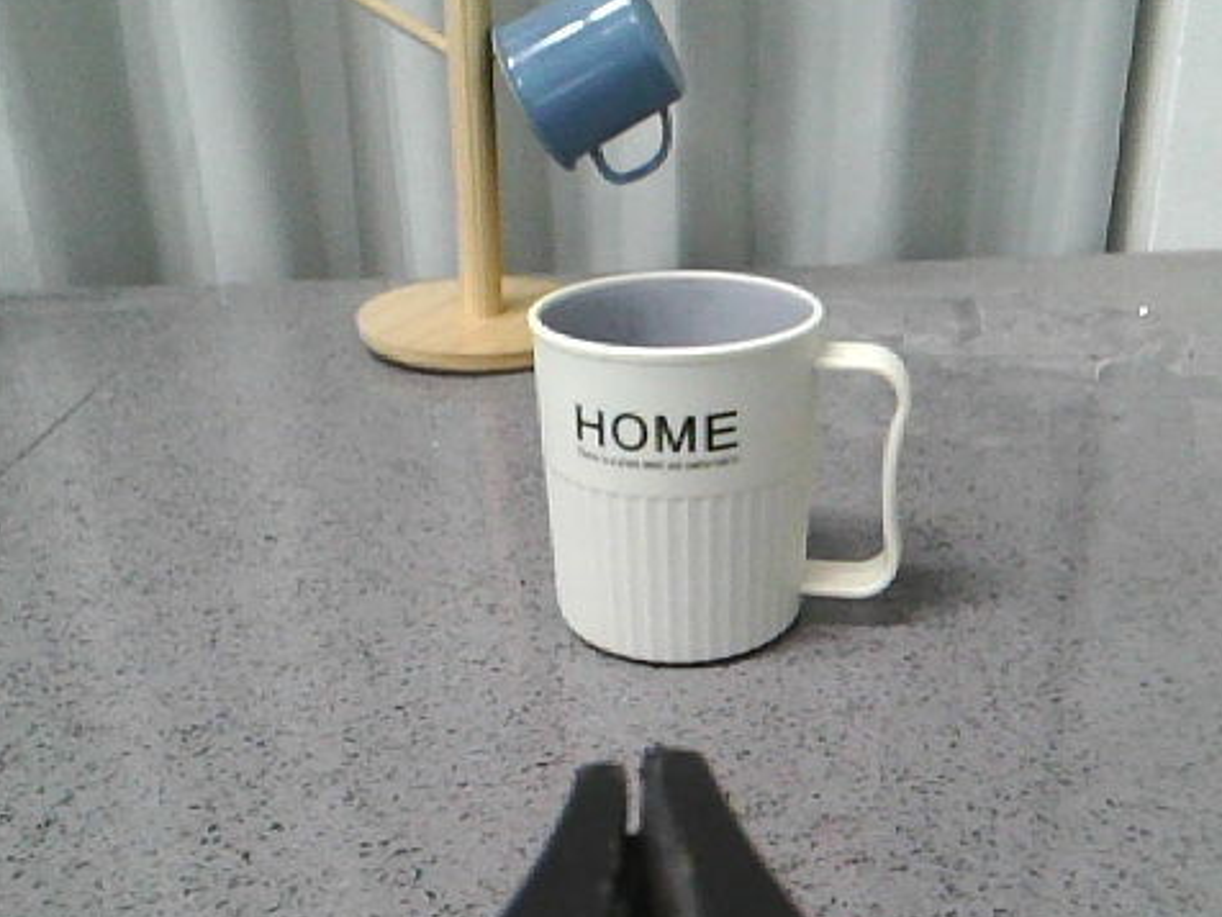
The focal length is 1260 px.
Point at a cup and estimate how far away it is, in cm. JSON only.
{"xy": [679, 373], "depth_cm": 32.3}
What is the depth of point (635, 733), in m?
0.338
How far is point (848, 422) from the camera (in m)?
0.536
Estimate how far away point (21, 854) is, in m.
0.300
